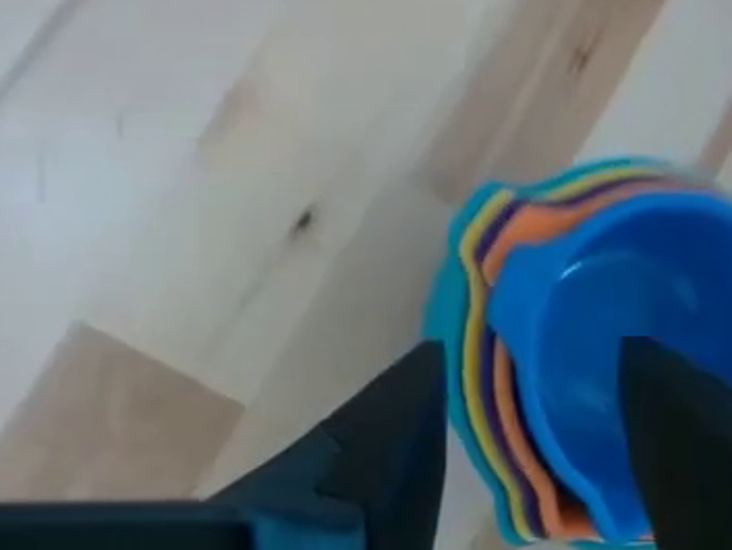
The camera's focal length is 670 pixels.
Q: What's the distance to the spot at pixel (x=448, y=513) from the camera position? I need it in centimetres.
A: 19.1 cm
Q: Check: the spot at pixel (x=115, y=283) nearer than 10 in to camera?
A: yes
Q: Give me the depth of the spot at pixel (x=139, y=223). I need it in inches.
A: 7.0 in
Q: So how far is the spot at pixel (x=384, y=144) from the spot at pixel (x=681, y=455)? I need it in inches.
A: 5.0 in
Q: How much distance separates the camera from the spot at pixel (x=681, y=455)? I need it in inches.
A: 3.1 in
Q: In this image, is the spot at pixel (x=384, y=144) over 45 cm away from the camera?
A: no
